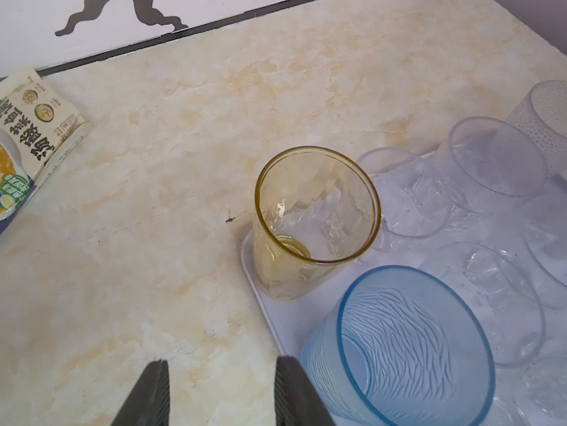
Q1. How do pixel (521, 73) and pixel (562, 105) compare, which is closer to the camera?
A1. pixel (562, 105)

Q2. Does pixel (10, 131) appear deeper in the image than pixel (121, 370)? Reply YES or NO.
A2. YES

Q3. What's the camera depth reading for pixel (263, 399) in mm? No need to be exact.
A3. 311 mm

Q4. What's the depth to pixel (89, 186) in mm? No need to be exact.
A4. 361 mm

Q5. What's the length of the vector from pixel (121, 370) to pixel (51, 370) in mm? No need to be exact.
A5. 63 mm

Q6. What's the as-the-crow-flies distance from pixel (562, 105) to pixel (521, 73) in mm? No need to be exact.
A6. 207 mm

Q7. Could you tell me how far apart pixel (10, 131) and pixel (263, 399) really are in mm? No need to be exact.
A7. 379 mm

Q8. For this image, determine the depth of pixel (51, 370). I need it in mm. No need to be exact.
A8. 283 mm

